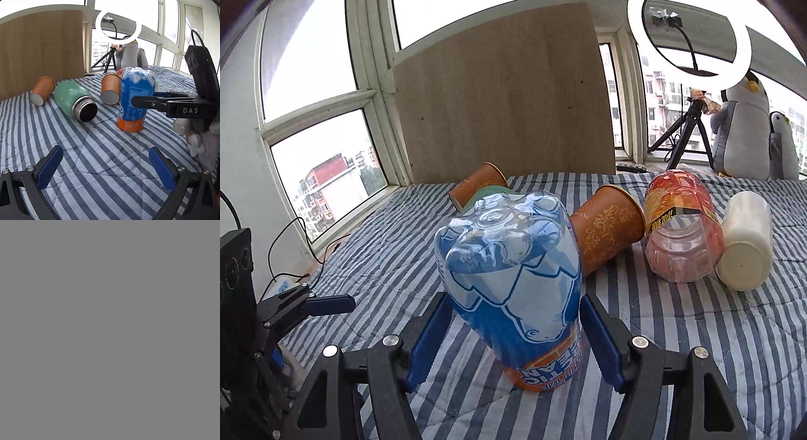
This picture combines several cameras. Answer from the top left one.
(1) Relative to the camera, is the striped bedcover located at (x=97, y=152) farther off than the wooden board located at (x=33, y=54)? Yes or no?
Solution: No
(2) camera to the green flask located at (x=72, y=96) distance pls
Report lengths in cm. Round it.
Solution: 21 cm
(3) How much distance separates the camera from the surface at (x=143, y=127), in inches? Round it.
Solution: 9 in
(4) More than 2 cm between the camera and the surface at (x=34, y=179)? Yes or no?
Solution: Yes
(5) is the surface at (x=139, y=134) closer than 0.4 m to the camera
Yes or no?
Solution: Yes
